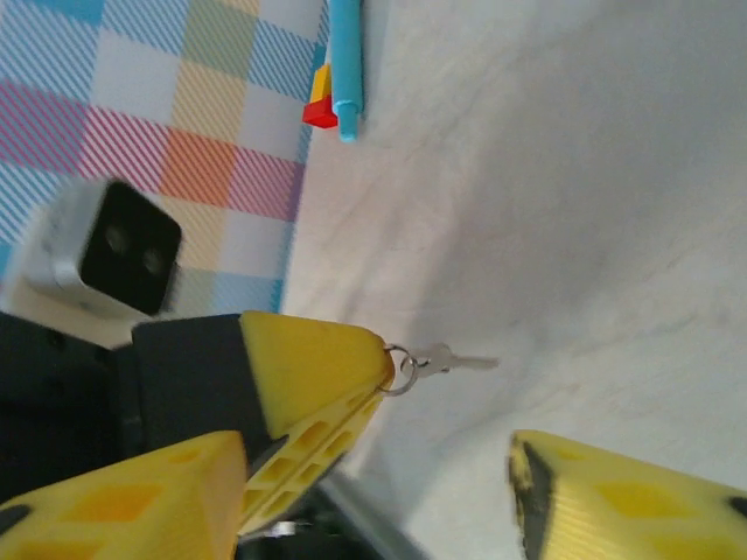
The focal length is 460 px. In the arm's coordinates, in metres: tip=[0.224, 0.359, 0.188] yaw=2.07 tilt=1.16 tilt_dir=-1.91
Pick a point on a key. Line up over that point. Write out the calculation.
Key: at (437, 358)
Spot straight below the gripper: (740, 434)
Gap right in the image ~ -0.178 m
Gap up in the image ~ 0.050 m
Image right, in the arm's axes = (cos(yaw), sin(yaw)) = (cos(2.07), sin(2.07)) = (-0.479, 0.878)
Image up, in the arm's axes = (-sin(yaw), cos(yaw)) = (-0.878, -0.479)
Move = gap right * image right + gap up * image up = -0.178 * (-0.479, 0.878) + 0.050 * (-0.878, -0.479) = (0.041, -0.180) m
Goal = tip + move = (0.224, 0.359) + (0.041, -0.180) = (0.265, 0.179) m
Length of the move = sqrt(0.041**2 + (-0.180)**2) = 0.185 m
Lined up to begin with (within 0.02 m)? 0.185 >= 0.02, so no
